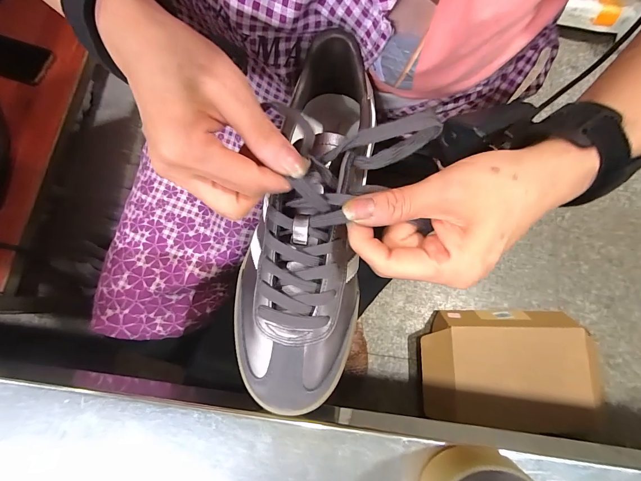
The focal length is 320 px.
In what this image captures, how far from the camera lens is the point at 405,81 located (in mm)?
222

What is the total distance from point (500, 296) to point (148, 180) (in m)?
0.98

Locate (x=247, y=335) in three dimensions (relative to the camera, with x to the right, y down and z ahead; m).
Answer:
(-0.051, 0.067, 0.222)

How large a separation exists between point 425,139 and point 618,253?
1108mm

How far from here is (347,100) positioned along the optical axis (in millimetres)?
289

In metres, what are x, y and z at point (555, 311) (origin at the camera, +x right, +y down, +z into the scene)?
(0.670, 0.203, 0.900)

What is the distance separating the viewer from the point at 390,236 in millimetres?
185

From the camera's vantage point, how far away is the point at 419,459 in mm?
222

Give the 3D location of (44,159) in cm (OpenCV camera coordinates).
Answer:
(-51.1, -15.0, 58.3)

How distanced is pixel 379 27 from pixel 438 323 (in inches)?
33.39

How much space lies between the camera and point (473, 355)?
836 millimetres

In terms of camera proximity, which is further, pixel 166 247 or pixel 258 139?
pixel 166 247

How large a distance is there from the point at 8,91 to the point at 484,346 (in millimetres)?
1196

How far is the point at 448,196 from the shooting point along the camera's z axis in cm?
15.7

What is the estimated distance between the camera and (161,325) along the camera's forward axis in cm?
39.0

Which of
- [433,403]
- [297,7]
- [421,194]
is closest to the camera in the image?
[421,194]

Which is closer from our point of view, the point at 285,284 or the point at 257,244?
the point at 285,284

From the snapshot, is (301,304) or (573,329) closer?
(301,304)

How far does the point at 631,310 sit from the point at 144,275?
51.58 inches

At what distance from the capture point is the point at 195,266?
372mm

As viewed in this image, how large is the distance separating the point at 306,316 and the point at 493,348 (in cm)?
83.0

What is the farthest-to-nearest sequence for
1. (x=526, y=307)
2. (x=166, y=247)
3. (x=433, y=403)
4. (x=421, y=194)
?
(x=526, y=307) > (x=433, y=403) > (x=166, y=247) > (x=421, y=194)

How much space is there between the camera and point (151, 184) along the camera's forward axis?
37.4cm
